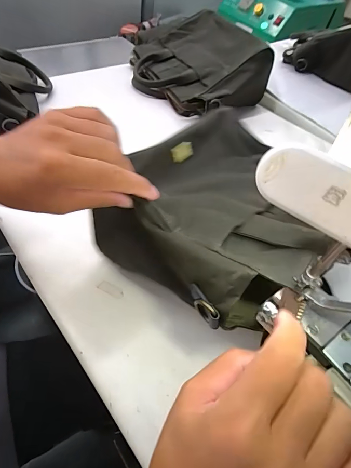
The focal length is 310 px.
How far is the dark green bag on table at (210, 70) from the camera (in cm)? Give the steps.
Edge pixels: (130, 61), (273, 61)
Actual size ~ 30.4 cm
Size in the image = 273 - 130 = 143 px
Distance = focal length * actual size / size in the image = 310 * 30.4 / 143 = 65.9 cm
